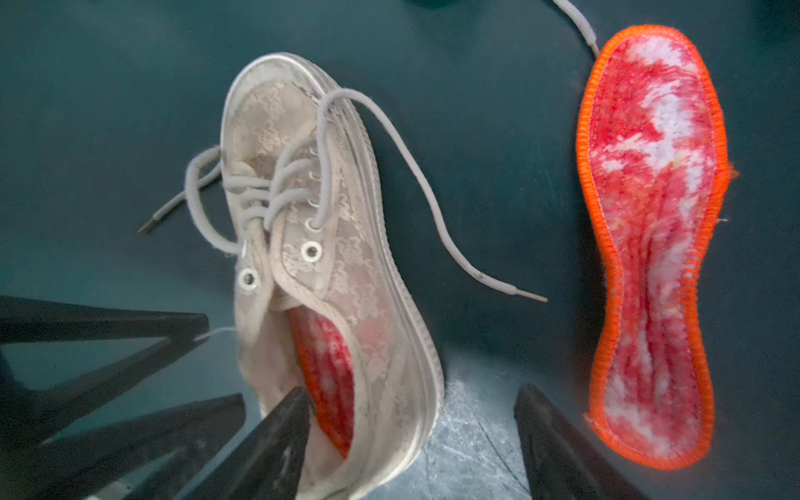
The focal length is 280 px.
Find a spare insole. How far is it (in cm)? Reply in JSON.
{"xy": [658, 241], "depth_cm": 15.5}
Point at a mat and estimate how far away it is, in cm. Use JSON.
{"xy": [476, 130], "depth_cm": 19.9}
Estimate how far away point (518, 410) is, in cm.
9.8
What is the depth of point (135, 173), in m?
0.26
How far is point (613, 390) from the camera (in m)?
0.15
